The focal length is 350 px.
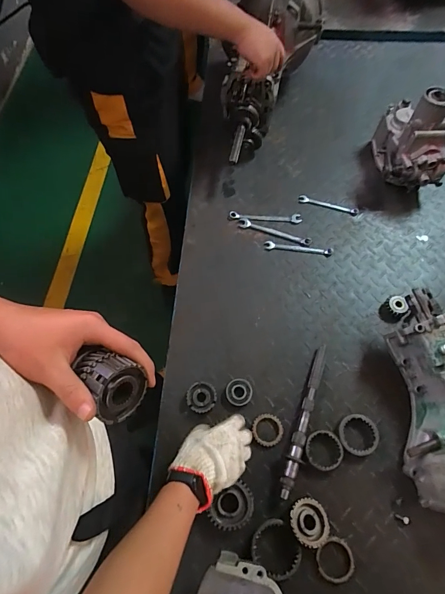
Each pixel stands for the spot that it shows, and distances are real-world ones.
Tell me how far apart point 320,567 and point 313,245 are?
2.015 ft

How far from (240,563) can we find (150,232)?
0.942m

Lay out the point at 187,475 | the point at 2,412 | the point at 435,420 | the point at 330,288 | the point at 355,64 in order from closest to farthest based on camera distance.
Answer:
the point at 2,412, the point at 187,475, the point at 435,420, the point at 330,288, the point at 355,64

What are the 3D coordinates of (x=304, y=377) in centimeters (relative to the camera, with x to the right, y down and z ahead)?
(16.4, 16.2, 70.1)

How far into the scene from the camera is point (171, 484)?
0.469 m

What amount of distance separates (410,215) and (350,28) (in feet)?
2.432

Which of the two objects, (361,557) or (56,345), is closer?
(56,345)

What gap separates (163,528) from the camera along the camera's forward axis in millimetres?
405

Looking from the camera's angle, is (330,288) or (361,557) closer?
(361,557)

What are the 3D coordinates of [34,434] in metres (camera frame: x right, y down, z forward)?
(-0.150, 0.110, 0.278)

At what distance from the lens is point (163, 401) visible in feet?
2.234

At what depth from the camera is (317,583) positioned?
0.554 meters

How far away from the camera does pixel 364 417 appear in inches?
25.94

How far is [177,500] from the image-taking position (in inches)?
17.66

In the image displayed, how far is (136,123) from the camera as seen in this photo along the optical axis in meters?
0.864

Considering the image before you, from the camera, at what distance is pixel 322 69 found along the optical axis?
1.038 m

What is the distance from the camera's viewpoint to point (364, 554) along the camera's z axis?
0.577 metres

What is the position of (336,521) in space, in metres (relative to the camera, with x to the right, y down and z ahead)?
(0.194, 0.381, 0.591)

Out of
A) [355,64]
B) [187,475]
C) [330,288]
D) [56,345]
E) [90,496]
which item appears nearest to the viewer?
[56,345]

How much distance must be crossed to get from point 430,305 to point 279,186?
1.489 feet

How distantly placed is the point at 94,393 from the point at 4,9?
3.342 feet

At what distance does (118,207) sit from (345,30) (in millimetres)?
1080

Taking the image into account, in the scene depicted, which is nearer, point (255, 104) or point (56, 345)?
point (56, 345)
